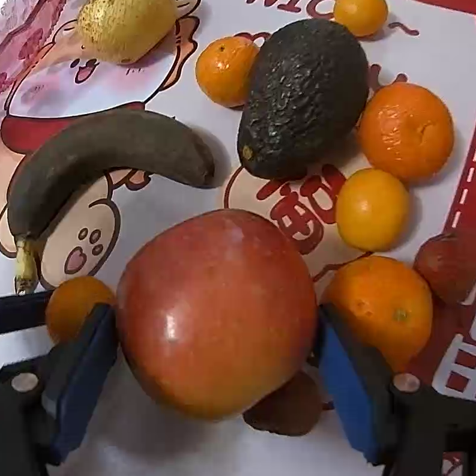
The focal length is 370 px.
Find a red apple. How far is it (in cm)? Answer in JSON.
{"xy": [214, 302], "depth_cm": 9.3}
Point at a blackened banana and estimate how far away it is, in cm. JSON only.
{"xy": [147, 142], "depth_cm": 18.4}
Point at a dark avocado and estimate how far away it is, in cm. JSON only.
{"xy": [308, 85], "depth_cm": 14.0}
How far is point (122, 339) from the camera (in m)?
0.105
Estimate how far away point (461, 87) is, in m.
0.168
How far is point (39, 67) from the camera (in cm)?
28.7
